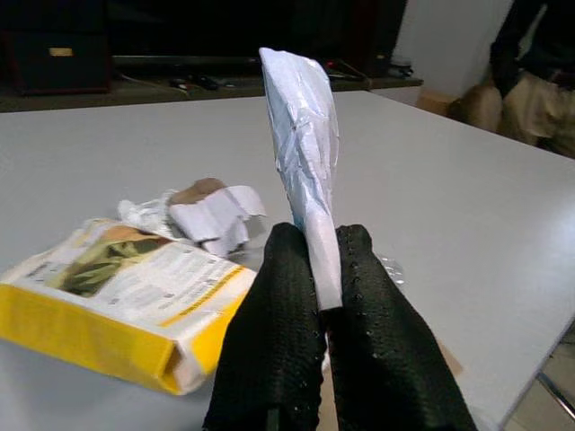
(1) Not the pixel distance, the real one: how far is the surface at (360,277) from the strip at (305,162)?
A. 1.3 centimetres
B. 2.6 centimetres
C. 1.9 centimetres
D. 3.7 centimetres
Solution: D
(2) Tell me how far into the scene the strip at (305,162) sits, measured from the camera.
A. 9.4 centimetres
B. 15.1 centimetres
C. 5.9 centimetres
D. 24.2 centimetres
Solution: A
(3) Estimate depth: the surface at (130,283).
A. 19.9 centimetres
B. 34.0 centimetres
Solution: A
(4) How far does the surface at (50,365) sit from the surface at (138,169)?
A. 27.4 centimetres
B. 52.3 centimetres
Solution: A
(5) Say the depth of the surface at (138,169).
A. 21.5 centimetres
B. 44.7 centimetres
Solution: B
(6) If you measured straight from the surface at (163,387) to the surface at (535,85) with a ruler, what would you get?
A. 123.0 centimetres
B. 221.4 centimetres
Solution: A
